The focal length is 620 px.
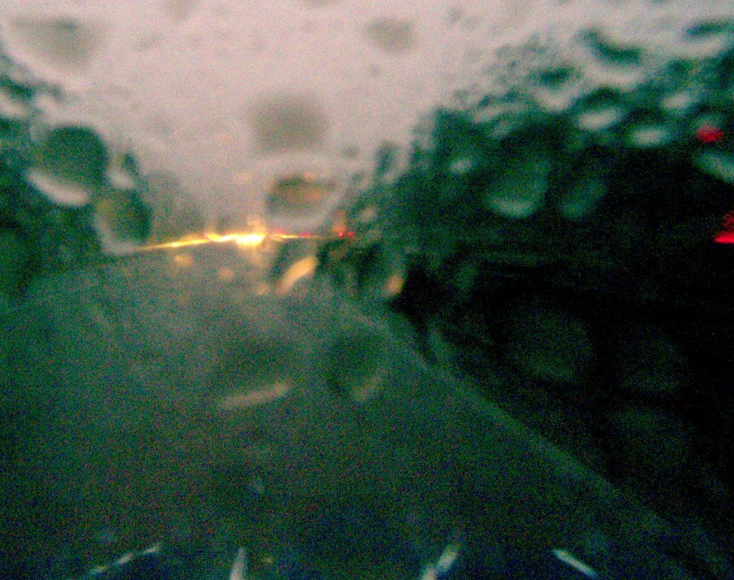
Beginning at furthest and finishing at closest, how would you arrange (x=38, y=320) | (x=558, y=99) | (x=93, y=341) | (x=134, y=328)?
(x=558, y=99) > (x=38, y=320) > (x=134, y=328) > (x=93, y=341)

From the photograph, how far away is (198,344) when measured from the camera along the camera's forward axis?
30.1 ft

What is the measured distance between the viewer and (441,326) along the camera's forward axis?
1035 cm

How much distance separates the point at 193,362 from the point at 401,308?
5377 mm

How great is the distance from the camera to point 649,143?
45.1m

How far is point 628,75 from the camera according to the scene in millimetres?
85178

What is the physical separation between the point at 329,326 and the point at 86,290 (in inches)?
461

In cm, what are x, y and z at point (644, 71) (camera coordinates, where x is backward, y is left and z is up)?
(-8445, -3390, 2793)

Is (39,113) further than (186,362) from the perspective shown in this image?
Yes

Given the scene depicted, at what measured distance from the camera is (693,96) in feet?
279

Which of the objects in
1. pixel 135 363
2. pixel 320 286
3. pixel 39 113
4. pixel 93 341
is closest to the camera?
pixel 135 363

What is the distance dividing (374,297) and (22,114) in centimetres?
4627

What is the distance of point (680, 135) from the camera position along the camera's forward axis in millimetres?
44433

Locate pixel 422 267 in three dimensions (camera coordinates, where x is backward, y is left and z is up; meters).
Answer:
(-13.96, -1.08, 0.50)

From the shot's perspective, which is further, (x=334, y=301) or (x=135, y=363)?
(x=334, y=301)

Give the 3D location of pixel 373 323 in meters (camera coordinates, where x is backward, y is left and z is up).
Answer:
(-10.97, -0.01, -0.56)

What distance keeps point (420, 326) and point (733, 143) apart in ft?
130

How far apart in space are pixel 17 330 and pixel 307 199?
22.1 feet

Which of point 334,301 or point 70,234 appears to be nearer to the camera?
point 334,301

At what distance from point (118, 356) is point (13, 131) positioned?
49.5 meters

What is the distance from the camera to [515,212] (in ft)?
254

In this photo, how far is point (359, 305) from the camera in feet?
45.5

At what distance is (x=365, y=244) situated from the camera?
2293 cm
